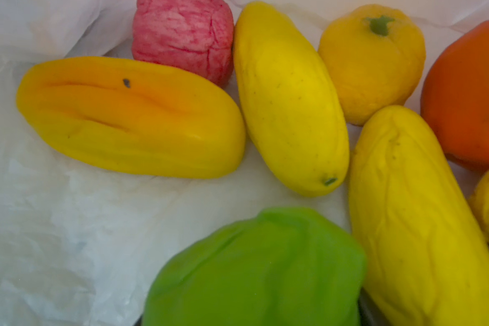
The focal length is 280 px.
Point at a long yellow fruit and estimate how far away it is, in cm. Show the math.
Location: (138, 117)
Endpoints: (16, 100), (244, 132)
Size in pixels = sqrt((244 - 16)**2 + (132 - 100)**2) = 230 px
Actual size ~ 11.8 cm
Distance = focal length * actual size / size in pixels = 280 * 11.8 / 230 = 14.4 cm
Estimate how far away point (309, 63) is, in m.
0.137
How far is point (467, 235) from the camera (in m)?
0.099
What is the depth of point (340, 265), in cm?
7.5
